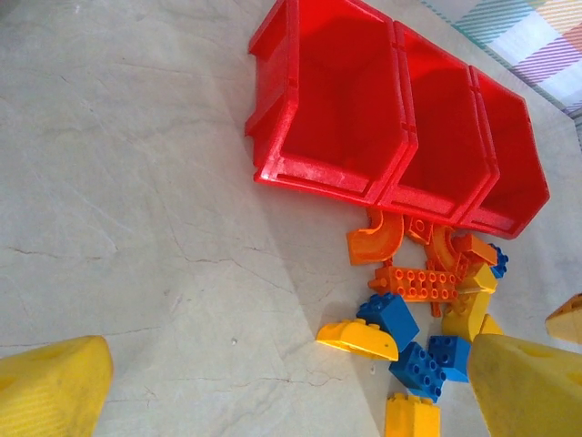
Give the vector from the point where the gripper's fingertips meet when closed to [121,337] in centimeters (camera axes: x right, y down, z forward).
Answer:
(-10.5, 3.9, 13.2)

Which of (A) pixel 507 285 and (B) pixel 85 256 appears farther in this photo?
(A) pixel 507 285

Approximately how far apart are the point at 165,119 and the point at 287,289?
0.548 feet

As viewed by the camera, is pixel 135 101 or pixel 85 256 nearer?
pixel 85 256

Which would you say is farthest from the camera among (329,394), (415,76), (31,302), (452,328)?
(415,76)

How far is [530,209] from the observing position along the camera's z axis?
0.429 metres

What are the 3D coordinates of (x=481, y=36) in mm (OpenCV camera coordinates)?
(354, -331, 639)

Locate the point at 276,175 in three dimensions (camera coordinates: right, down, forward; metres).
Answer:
(-0.007, -0.035, 0.278)

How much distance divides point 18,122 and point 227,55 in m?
0.179

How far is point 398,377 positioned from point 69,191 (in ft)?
1.015

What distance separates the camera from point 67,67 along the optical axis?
9.89 inches

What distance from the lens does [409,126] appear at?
30.8 centimetres

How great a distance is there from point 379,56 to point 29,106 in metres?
0.292

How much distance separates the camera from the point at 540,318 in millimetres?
487

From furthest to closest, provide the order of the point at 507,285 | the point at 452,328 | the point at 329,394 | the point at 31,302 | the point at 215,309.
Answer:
1. the point at 507,285
2. the point at 452,328
3. the point at 329,394
4. the point at 215,309
5. the point at 31,302

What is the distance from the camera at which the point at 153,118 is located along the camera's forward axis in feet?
0.900

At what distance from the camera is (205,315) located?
0.837 feet

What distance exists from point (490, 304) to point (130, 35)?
0.478 m

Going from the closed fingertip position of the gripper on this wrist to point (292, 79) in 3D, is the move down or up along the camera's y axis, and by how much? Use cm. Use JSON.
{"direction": "up", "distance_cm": 13.4}

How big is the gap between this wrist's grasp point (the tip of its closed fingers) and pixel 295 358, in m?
0.204

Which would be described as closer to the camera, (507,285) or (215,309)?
(215,309)

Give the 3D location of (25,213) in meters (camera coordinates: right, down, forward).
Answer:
(-0.159, -0.004, 0.216)

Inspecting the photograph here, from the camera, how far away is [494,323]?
0.376 meters

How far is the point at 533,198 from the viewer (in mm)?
428

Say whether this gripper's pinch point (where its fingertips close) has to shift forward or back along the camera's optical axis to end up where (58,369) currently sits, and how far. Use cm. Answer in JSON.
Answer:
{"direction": "back", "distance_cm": 1.9}

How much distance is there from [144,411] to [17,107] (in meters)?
0.210

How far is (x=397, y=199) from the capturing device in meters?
0.343
